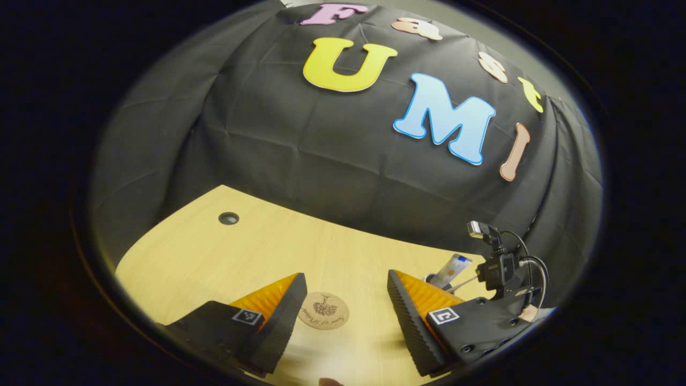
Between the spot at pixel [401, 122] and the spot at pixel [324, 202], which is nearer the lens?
the spot at pixel [401, 122]
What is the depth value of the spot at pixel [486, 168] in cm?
approx. 55.4cm
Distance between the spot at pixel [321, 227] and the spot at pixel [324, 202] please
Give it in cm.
approx. 18.4cm
